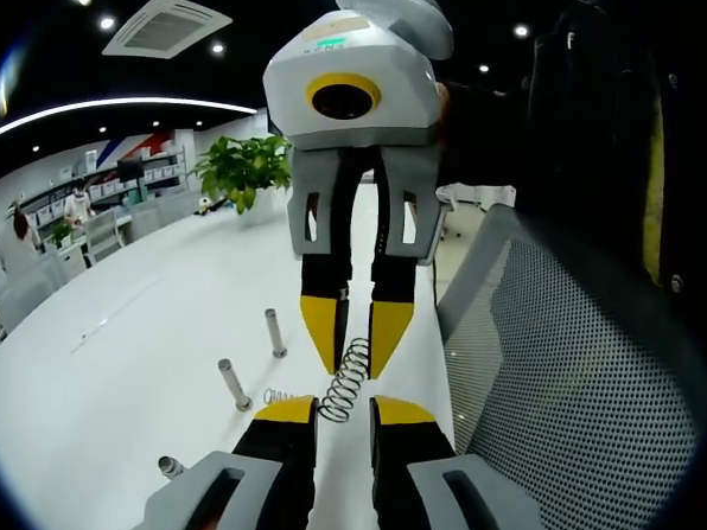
Which is nearer to the camera, would you say: the surface at x=169, y=254 or the surface at x=427, y=149?
1) the surface at x=169, y=254
2) the surface at x=427, y=149
2
Tell me the distance between the camera and the surface at x=152, y=189.
1) 24.171 m
2) 3.898 m
3) 7.162 m
4) 13.157 m
2
Compute the depth of the surface at x=389, y=299 in camera coordinates.
1) 1.098 m
2) 0.529 m
3) 0.255 m
4) 0.123 m
4
From the camera's point of view, is the surface at x=373, y=193 or the surface at x=509, y=374 farther away?
1) the surface at x=509, y=374
2) the surface at x=373, y=193
2
